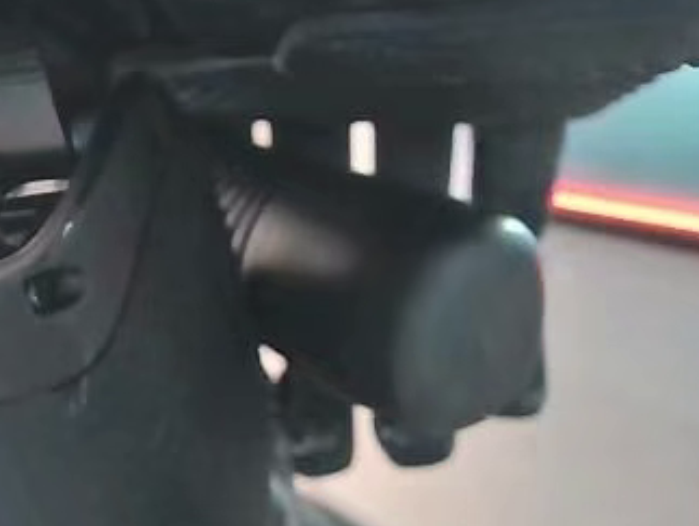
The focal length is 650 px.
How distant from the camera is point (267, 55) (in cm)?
6.1

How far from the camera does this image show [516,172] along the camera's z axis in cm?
11.1

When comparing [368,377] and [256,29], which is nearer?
[256,29]

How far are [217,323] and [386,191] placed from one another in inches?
1.28

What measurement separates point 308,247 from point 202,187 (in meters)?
0.022

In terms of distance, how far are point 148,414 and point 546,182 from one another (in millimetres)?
81

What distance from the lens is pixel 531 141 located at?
10.9cm

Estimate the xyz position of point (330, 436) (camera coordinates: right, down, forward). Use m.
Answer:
(-0.003, 0.030, 0.108)

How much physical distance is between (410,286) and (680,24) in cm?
3.9

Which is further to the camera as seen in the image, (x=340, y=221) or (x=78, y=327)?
(x=340, y=221)

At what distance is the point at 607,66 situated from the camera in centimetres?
5.9

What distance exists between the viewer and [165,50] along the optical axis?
0.063 meters

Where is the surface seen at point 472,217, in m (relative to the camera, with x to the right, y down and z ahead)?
(0.016, -0.006, 0.087)

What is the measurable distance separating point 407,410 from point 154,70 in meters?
0.050

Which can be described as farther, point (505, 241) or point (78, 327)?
point (505, 241)

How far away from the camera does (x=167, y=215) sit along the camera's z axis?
0.067 meters

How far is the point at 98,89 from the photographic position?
6.3 cm

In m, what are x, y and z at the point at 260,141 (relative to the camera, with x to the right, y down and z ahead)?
(-0.014, -0.019, 0.104)

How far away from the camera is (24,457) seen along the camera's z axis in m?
0.063

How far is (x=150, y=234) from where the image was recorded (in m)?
0.065
